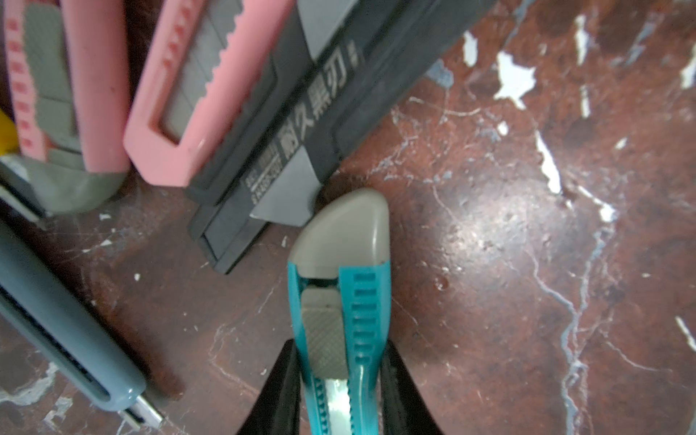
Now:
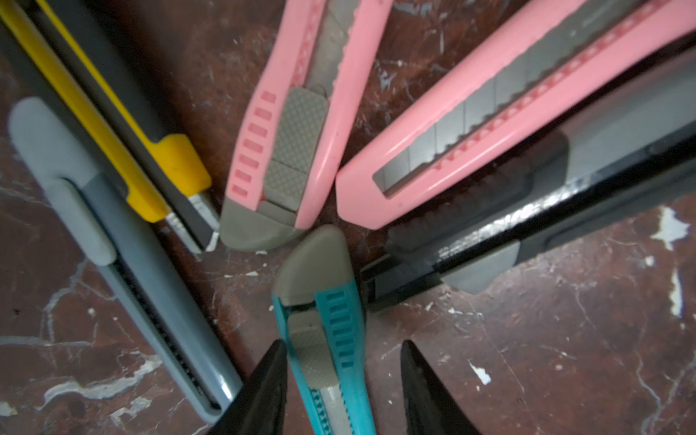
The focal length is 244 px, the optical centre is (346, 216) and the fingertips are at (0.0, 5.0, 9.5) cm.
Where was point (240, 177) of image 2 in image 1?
[22, 126]
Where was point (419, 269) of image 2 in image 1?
[241, 209]
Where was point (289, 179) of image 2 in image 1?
[58, 114]
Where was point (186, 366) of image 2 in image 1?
[68, 354]
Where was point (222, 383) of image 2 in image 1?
[111, 368]
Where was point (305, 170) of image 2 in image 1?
[67, 99]
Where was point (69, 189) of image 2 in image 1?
out of view
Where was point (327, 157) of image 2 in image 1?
[84, 77]
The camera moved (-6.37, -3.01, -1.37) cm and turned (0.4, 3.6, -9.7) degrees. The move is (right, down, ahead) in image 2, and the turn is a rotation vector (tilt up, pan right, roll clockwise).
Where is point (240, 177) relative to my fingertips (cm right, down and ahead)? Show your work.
Same point in image 1: (22, 126)
Lens distortion: small
Corrected for the turn = (22, 126) rotated by (-0.4, -3.6, 9.7) degrees = (-1, 61)
Parallax in x = -1 - 240 = -241 px
Pixels from centre = -1 - 346 = -347 px
Depth = (focal length * move right - pixels from centre * move ahead) / parallax = (244 * (-6.37) - (-347) * (-1.37)) / (-241) = (-1554.28 - 475.39) / (-241) = -2029.67 / (-241) = 8.4 cm
Right of the camera = (x - centre x) * depth / focal length = (240 - 346) * 8.4 / 244 = -3.6 cm
Down from the camera = (y - centre y) * depth / focal length = (177 - 216) * 8.4 / 244 = -1.3 cm
From the fingertips = (right, down, depth) - fingertips = (-3.6, -1.3, 8.4) - (0.0, 5.0, 9.5) = (-3.6, -6.3, -1.1) cm
Between the fingers? no
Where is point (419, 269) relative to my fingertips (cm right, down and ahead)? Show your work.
Same point in image 1: (241, 209)
Lens distortion: small
Corrected for the turn = (241, 209) rotated by (-0.4, -3.6, 9.7) degrees = (225, 191)
Parallax in x = 225 - 419 = -194 px
Pixels from centre = 225 - 346 = -121 px
Depth = (focal length * move right - pixels from centre * move ahead) / parallax = (244 * (-6.37) - (-121) * (-1.37)) / (-194) = (-1554.28 - 165.77) / (-194) = -1720.05 / (-194) = 8.9 cm
Right of the camera = (x - centre x) * depth / focal length = (419 - 346) * 8.9 / 244 = 2.7 cm
Down from the camera = (y - centre y) * depth / focal length = (269 - 216) * 8.9 / 244 = 1.9 cm
From the fingertips = (right, down, depth) - fingertips = (2.7, 1.9, 8.9) - (0.0, 5.0, 9.5) = (2.7, -3.1, -0.6) cm
Between the fingers? no
